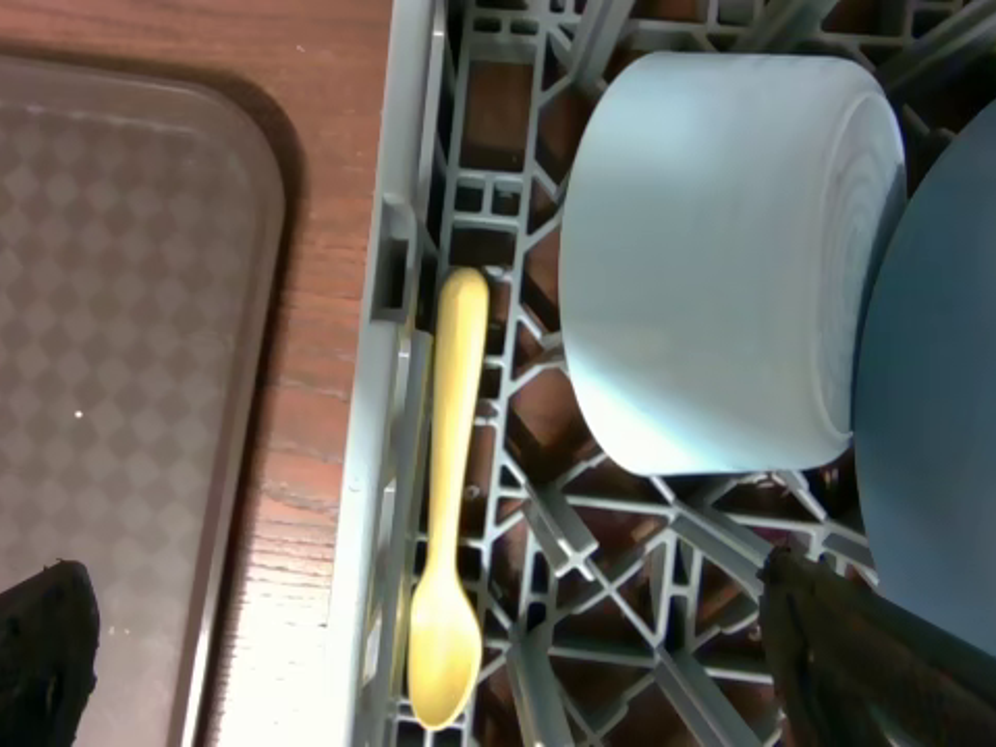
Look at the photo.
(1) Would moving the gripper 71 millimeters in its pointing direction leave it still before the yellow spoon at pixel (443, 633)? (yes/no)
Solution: yes
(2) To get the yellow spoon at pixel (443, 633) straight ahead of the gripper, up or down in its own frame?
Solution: down
